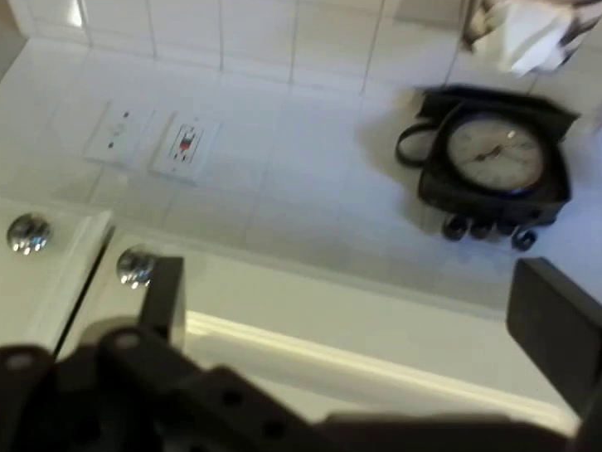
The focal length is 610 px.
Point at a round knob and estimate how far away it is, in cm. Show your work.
Position in the image: (31, 229)
Edges: (10, 225), (47, 243)
Apparent size = √((47 - 10)² + (243 - 225)²) = 41 px
True size ≈ 2.8 cm
Distance = focal length × true size / apparent size = 610 × 2.8 / 41 = 41.7 cm
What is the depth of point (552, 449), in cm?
9.1
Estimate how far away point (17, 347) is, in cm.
10.9
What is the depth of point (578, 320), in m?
0.129
